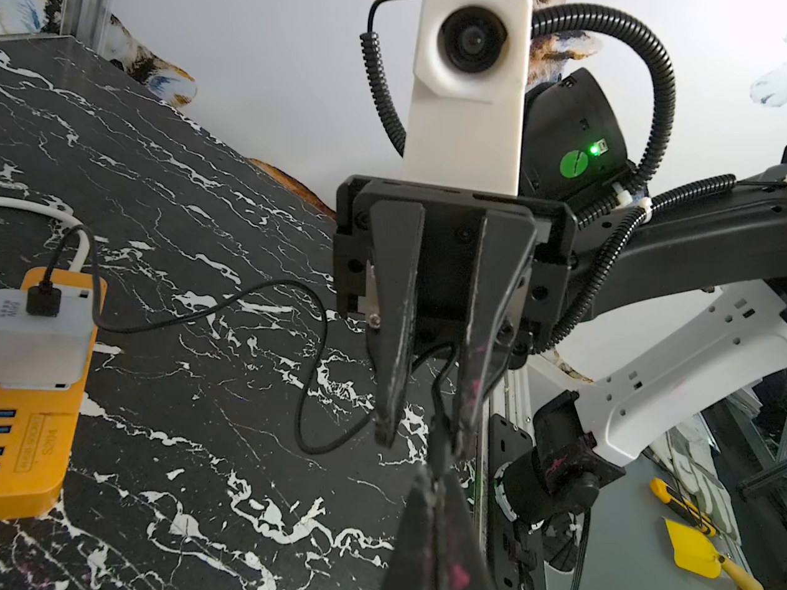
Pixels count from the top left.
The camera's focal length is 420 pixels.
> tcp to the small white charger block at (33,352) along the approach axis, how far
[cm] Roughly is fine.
about 14 centimetres
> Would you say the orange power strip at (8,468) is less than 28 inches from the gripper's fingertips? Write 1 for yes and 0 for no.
1
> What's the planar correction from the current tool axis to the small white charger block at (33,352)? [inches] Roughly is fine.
10 inches to the left; 3 inches down
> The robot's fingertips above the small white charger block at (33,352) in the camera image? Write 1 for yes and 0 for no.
0
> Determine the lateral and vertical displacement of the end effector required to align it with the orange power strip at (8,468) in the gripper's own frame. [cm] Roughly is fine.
24 centimetres to the left; 12 centimetres down
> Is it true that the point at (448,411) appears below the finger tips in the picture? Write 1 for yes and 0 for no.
0
